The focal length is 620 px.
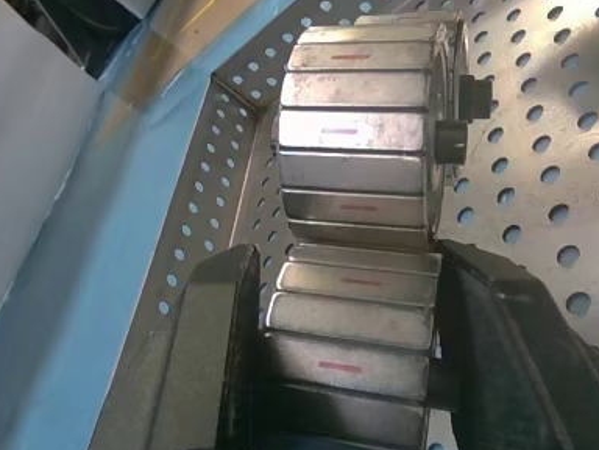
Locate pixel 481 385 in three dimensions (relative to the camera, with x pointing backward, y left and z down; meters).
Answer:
(-0.074, -0.022, 0.019)

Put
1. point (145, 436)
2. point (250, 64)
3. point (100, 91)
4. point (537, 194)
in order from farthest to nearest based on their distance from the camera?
point (100, 91), point (250, 64), point (537, 194), point (145, 436)

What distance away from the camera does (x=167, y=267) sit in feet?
0.937

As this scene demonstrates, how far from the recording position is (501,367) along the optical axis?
6.8 centimetres

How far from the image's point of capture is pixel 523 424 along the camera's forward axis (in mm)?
63

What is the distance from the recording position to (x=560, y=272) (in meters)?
0.164

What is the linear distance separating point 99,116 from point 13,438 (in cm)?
49.6

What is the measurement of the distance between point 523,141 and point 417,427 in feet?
0.482

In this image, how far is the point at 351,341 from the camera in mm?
79

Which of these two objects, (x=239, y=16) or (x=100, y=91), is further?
(x=100, y=91)

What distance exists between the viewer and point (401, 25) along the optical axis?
9.0 centimetres

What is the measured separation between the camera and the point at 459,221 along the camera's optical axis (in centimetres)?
20.4

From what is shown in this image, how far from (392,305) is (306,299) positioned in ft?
0.038

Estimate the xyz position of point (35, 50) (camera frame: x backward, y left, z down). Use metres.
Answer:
(-0.776, 0.343, -0.227)

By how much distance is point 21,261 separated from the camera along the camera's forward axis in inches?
25.84

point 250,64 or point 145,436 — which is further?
point 250,64

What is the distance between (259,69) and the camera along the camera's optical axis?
1.189 feet

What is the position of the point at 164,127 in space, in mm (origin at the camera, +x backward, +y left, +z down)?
(-548, 122, -89)

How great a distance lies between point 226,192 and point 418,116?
25.8 cm

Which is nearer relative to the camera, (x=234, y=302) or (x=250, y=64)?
(x=234, y=302)

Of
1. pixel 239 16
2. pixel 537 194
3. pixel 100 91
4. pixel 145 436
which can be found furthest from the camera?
pixel 100 91

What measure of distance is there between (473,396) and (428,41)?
4.8 cm
